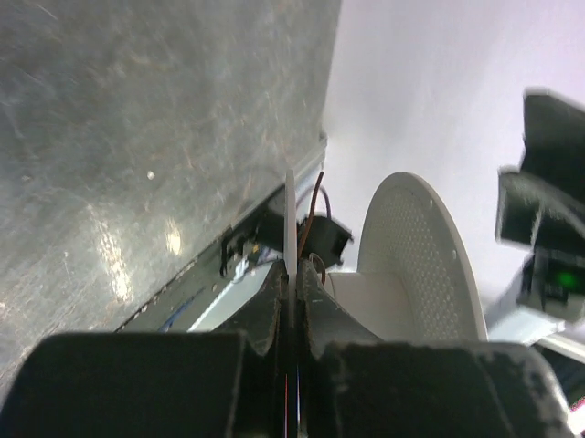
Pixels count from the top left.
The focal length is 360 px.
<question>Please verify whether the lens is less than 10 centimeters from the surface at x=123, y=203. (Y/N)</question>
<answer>N</answer>
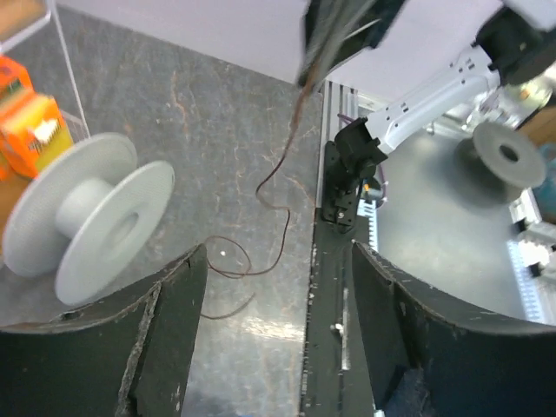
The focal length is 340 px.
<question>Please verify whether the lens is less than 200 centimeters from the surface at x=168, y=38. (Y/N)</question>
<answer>Y</answer>
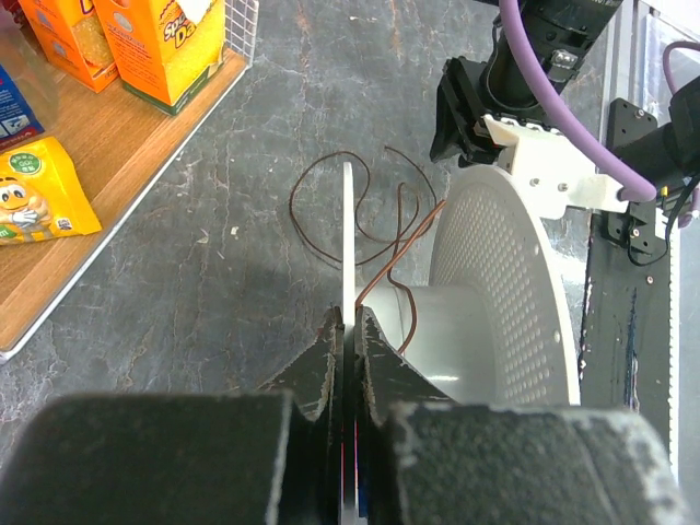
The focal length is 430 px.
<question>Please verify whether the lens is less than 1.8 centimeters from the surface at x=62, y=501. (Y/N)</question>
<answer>N</answer>
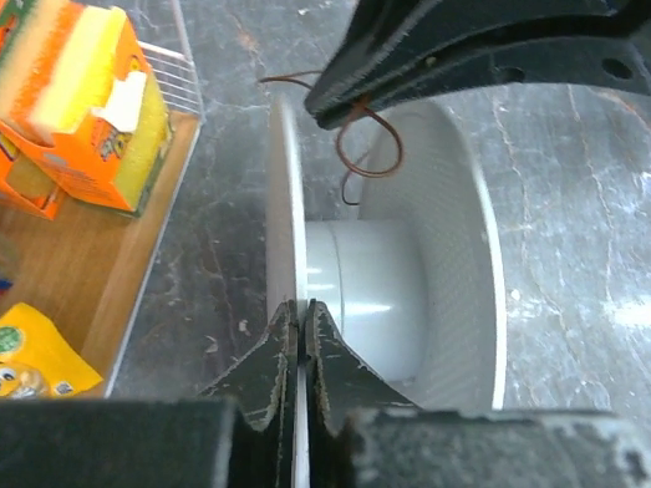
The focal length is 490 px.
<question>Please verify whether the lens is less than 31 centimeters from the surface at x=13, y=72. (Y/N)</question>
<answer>Y</answer>
